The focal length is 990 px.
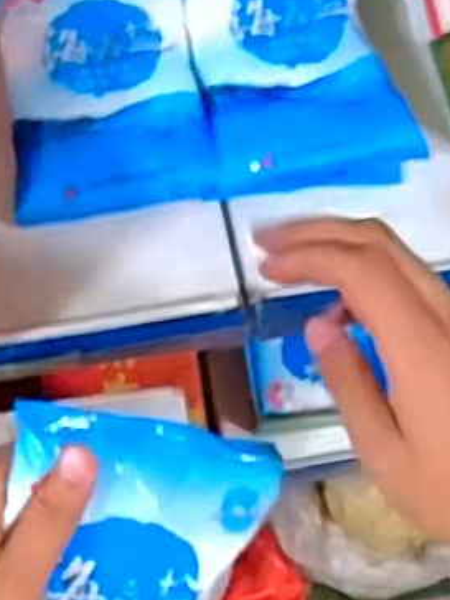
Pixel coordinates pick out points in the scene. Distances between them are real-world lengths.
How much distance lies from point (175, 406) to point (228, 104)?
0.18 metres

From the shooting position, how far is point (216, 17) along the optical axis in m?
0.59

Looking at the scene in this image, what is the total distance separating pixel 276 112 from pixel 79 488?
0.29m

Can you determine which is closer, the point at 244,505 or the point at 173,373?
the point at 244,505

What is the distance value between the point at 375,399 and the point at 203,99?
0.26m

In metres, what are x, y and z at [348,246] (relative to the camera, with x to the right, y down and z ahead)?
(0.046, -0.020, 0.371)

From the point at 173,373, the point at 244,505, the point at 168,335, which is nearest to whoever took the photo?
the point at 244,505

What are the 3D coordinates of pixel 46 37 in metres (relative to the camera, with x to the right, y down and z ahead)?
(-0.102, -0.150, 0.577)

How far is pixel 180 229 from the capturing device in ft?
1.92

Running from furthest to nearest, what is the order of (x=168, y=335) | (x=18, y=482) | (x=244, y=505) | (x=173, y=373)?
(x=173, y=373) → (x=168, y=335) → (x=244, y=505) → (x=18, y=482)

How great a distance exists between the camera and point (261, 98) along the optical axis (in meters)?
0.57

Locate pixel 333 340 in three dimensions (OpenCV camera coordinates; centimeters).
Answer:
(4.3, 1.6, 38.7)

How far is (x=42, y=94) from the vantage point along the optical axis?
0.57 metres

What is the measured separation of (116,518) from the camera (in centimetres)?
37.6

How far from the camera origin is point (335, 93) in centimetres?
57.2

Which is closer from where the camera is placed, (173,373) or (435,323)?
(435,323)

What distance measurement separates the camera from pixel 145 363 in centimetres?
70.9

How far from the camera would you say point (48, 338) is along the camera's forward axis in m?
0.55

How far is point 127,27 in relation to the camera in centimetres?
58.1

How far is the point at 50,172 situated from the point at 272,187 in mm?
127

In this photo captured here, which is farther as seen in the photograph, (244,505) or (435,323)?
(244,505)

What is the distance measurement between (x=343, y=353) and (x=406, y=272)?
4.0 centimetres
